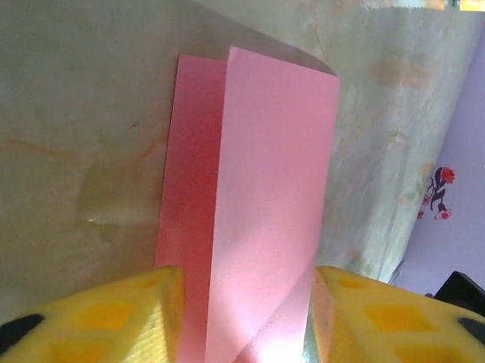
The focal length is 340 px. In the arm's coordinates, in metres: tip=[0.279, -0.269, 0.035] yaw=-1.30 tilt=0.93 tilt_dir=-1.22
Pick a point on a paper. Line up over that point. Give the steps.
Paper: pixel (261, 191)
Going straight down, the gripper lands at: (241, 258)
Offset right in the picture ~ 0.012 m
Offset up in the picture ~ 0.015 m
Picture right, in the arm's axes = (cos(yaw), sin(yaw)) = (cos(-1.30), sin(-1.30)) = (0.267, -0.964)
Picture up, in the arm's axes = (-sin(yaw), cos(yaw)) = (0.964, 0.267)
Move = offset right * picture right + offset up * picture up = 0.012 * (0.267, -0.964) + 0.015 * (0.964, 0.267) = (0.018, -0.008) m
New position = tip + move = (0.279, -0.269) + (0.018, -0.008) = (0.297, -0.277) m
Distance to move = sqrt(0.018**2 + (-0.008)**2) = 0.01970 m
Already lined up (within 0.02 m)? 0.01970 < 0.02, so yes
